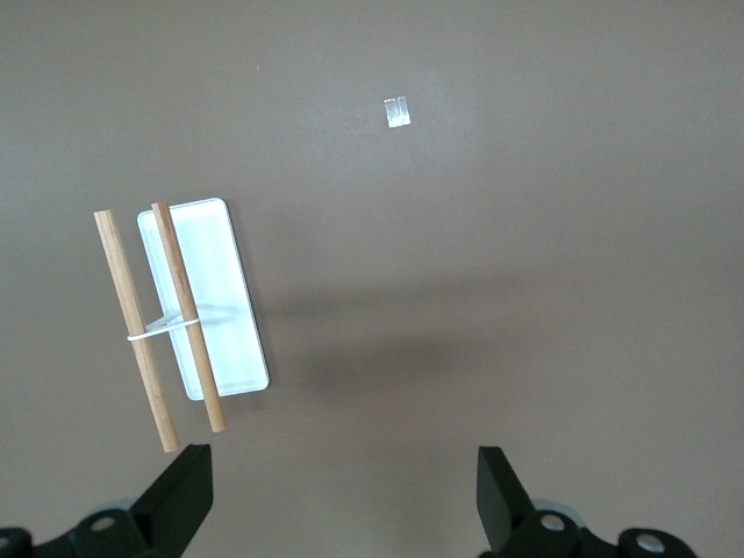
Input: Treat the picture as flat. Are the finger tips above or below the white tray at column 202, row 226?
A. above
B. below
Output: B.
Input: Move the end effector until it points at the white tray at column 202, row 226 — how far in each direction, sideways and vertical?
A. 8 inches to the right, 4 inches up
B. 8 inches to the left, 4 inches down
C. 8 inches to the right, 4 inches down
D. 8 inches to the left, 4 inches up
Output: D.
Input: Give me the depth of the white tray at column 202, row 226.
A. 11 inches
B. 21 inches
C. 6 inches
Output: B.
